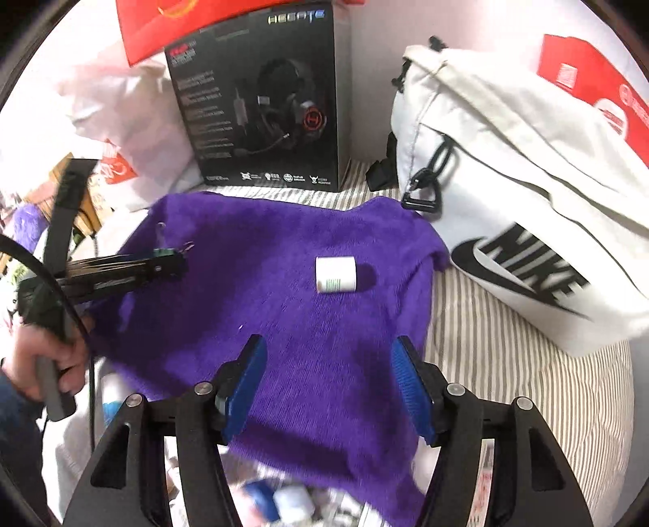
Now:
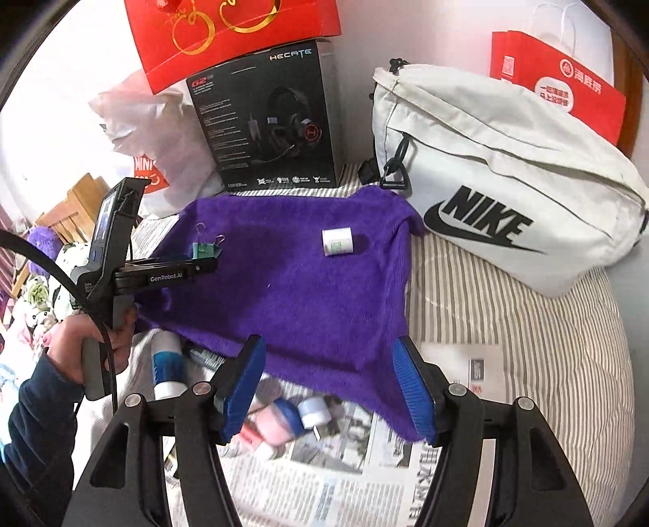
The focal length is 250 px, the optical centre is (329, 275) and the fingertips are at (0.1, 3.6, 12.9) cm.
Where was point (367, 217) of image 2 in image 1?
[378, 242]
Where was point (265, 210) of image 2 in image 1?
[245, 216]
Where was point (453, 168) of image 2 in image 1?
[504, 196]
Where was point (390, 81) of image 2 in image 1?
[434, 62]
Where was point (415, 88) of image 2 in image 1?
[467, 77]
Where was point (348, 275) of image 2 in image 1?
[346, 322]
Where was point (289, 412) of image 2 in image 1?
[262, 500]
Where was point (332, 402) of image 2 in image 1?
[316, 491]
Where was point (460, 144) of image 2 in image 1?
[516, 164]
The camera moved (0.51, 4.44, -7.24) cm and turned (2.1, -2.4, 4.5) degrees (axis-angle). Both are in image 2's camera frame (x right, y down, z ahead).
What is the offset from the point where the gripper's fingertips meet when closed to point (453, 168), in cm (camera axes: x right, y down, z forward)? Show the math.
Match in image 1: (504, 196)
Lens distortion: too large to triangulate
Estimated depth ≈ 20.8 cm
Right of the camera ≈ 12.1 cm
Down from the camera ≈ -10.5 cm
From the fingertips = (right, down, depth) - fingertips = (12.1, -10.5, 20.8) - (0.1, 3.6, 12.9) = (12.0, -14.1, 7.9) cm
Would closing now pinch that exact spot? no
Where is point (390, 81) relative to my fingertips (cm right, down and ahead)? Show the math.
Match in image 1: (434, 62)
Lens distortion: too large to triangulate
Estimated depth ≈ 19.2 cm
Right of the camera ≈ 6.2 cm
Down from the camera ≈ -19.8 cm
From the fingertips = (right, down, depth) - fingertips = (6.2, -19.8, 19.2) - (0.1, 3.6, 12.9) = (6.1, -23.4, 6.3) cm
Would closing now pinch that exact spot? no
